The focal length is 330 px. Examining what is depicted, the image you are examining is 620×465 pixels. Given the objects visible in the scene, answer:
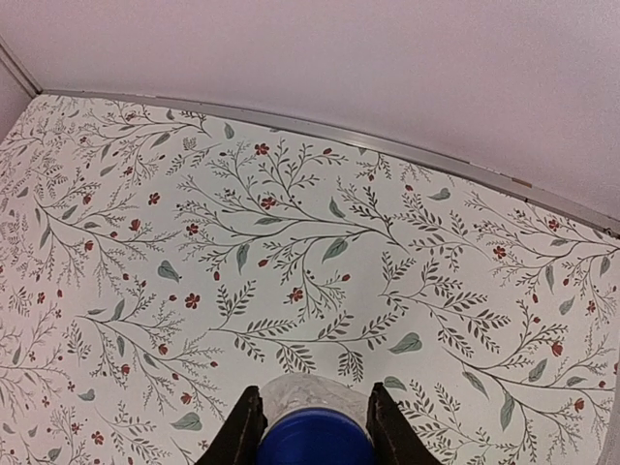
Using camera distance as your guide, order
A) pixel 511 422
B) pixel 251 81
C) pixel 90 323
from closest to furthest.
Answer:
pixel 511 422 → pixel 90 323 → pixel 251 81

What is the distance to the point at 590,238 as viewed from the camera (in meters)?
0.315

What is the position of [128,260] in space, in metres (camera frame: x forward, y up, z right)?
(0.343, -0.034, -0.213)

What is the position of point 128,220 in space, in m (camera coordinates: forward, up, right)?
(0.364, 0.013, -0.225)

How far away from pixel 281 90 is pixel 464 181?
0.245 metres

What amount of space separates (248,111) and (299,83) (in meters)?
0.094

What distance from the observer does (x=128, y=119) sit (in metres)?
0.438

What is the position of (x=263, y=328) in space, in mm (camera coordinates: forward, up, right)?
(305, -94, -47)

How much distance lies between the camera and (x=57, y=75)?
1.561 feet

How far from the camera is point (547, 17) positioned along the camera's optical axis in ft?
0.592

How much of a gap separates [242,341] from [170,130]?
302 mm

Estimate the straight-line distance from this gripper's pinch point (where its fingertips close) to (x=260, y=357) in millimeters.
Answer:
218

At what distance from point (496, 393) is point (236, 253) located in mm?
302

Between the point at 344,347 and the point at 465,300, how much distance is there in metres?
0.130

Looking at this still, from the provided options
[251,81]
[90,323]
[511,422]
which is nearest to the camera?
[511,422]

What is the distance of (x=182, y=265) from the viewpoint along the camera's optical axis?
336 millimetres

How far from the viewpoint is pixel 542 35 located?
0.197m

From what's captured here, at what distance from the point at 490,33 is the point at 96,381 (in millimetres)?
520

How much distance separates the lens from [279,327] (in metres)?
0.305

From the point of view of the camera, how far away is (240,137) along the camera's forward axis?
401 millimetres

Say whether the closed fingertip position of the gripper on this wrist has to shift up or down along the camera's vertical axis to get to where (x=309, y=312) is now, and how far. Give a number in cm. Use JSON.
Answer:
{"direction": "down", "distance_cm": 2.5}

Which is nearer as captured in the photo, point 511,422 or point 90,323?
point 511,422

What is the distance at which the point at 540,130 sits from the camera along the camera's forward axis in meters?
0.284

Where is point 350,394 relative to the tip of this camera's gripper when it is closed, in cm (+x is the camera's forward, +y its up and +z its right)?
(18.1, -9.6, 3.4)

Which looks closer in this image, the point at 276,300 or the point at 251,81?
the point at 276,300

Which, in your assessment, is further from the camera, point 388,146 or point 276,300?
point 388,146

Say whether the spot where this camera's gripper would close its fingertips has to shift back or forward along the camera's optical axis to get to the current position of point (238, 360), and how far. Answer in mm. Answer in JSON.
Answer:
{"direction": "forward", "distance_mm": 201}
